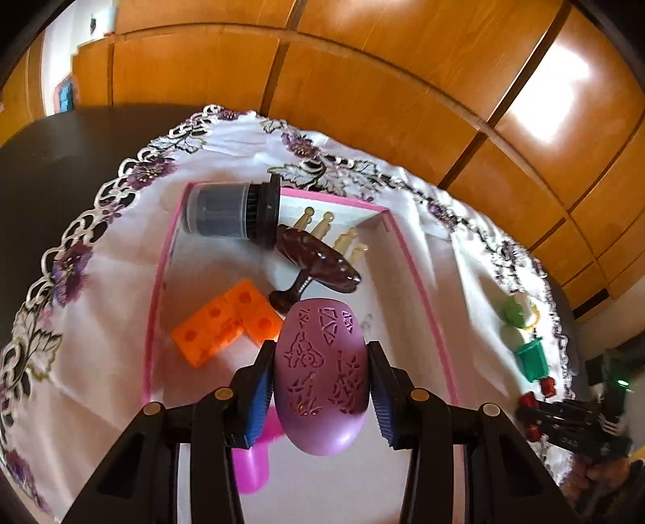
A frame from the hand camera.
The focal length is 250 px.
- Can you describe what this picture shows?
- A black robotic gripper is around a purple egg-shaped object over a table with a white embroidered cloth, where a pink-edged tray holds several small items.
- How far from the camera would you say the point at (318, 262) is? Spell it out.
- six inches
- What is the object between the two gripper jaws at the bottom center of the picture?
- A purple egg-shaped object
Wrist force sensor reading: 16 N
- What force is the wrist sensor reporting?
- 16 N
